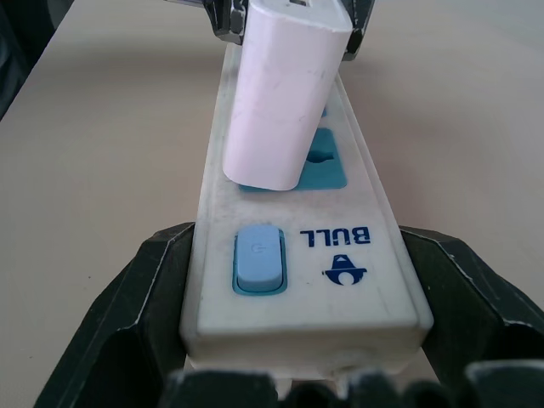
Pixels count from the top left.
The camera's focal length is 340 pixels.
Depth estimate for the blue switch at (258,255), please. No need to be exact. The scene depth at the blue switch at (258,255) is 3 in.
Could you estimate how far pixel (212,263) is from the camera? No need to be exact. Measured from the camera, pixel (212,263) is 3 in away.
please estimate depth for the power strip at (293,229)
No need to be exact. The z-distance from the camera to the power strip at (293,229) is 3 in.
What depth would a depth sensor at the camera report for pixel (325,196)? No need to be exact. In camera coordinates, pixel (325,196) has a depth of 4 in.
Along the viewing direction, how far away is pixel (297,199)? No need to be exact. Pixel (297,199) sits 4 in from the camera.
